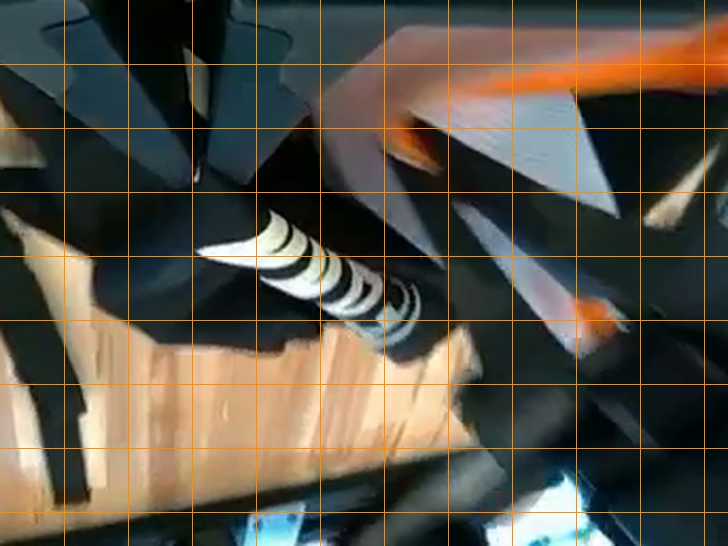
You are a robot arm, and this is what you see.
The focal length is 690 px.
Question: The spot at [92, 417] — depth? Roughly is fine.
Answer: About 443 millimetres.

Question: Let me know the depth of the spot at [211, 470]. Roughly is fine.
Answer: About 534 millimetres.

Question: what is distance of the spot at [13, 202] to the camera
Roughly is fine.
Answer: About 306 millimetres.

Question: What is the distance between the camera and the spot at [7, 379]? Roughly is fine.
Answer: About 394 millimetres.

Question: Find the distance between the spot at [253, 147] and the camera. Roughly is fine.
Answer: About 86 millimetres.

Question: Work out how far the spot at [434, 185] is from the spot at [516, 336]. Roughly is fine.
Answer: About 43 millimetres.

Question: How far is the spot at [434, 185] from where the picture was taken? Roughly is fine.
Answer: About 180 millimetres.

